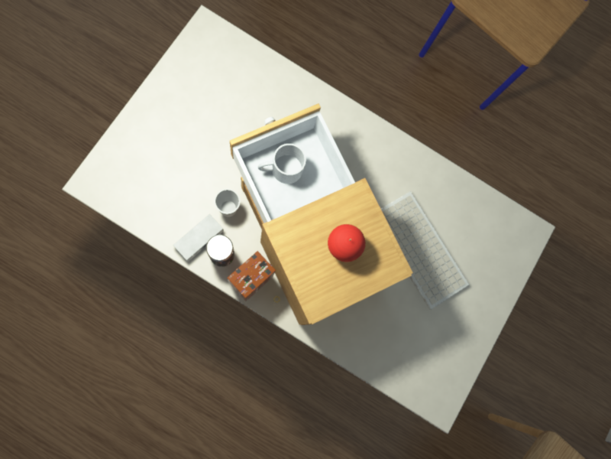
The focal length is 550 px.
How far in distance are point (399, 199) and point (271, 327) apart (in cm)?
101.8

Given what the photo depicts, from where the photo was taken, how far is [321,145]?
1.38 metres

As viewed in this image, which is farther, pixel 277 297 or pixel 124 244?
pixel 124 244

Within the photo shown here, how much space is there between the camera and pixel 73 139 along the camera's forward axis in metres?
2.36

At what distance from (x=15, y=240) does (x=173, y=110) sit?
1189 mm

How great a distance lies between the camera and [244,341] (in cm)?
227.7

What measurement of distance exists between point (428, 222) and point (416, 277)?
15.5 centimetres

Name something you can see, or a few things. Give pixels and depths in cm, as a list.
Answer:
- can (220, 250): 132.1 cm
- box (198, 237): 141.0 cm
- mug (286, 163): 136.1 cm
- keyboard (424, 252): 148.1 cm

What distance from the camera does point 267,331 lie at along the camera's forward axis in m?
2.29

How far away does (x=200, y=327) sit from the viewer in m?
2.27

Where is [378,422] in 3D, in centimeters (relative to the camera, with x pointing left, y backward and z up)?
(-30.4, -227.3, -80.3)

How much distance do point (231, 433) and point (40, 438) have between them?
29.12 inches

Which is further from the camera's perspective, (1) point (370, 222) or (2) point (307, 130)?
(2) point (307, 130)

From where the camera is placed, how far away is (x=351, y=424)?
226.1cm

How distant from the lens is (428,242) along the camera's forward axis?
4.879 feet

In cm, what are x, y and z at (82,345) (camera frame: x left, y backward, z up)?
(90.2, -221.1, -46.9)

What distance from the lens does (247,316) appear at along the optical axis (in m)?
2.30

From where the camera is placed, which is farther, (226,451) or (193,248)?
(226,451)
